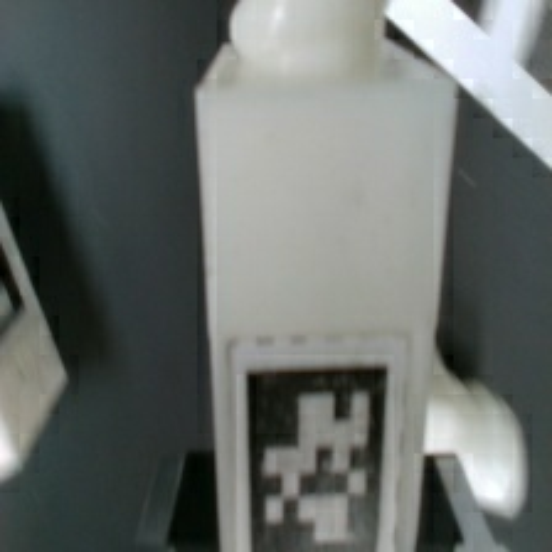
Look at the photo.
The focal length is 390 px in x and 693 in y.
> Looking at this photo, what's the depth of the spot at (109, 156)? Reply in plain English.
Maybe 135 millimeters.
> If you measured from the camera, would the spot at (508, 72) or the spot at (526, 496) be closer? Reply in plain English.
The spot at (508, 72), by the look of it.
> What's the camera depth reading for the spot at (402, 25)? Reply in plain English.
Around 122 millimeters.
